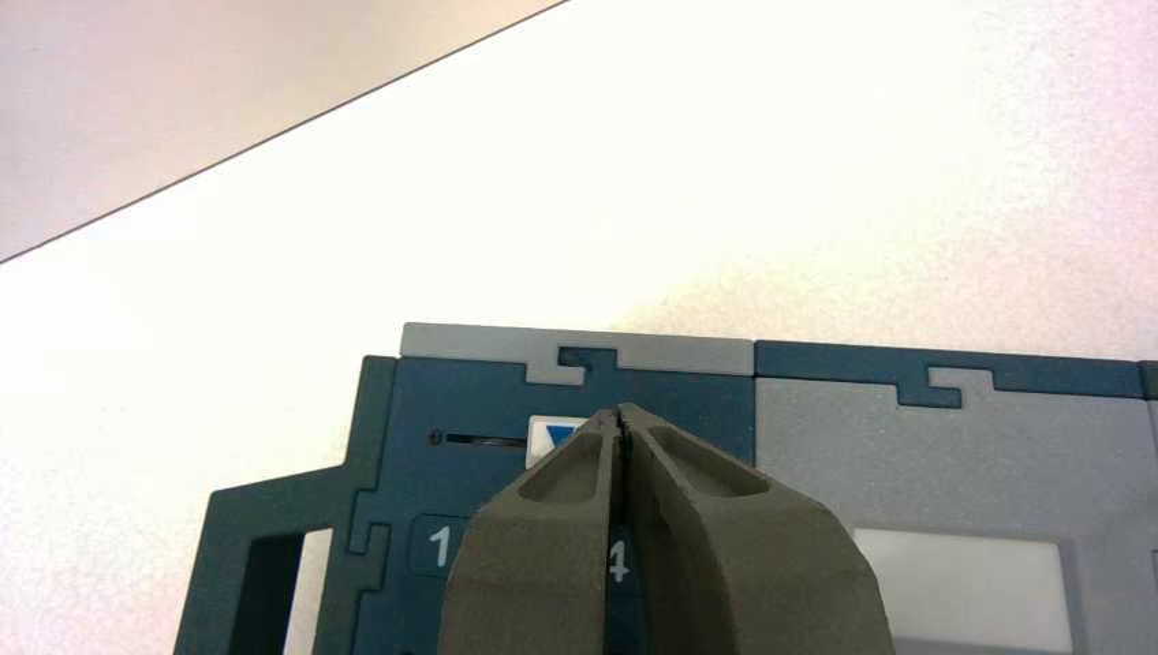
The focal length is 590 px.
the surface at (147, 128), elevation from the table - 36 millimeters
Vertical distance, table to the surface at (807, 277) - 0 millimeters
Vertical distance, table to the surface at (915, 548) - 87 millimeters
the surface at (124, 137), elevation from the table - 37 millimeters
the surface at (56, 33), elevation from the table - 88 millimeters
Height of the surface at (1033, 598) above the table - 86 millimeters
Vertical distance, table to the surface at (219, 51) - 56 millimeters
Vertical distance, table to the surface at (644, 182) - 0 millimeters
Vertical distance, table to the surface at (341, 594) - 89 millimeters
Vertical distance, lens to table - 248 millimeters
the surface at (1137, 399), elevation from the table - 87 millimeters
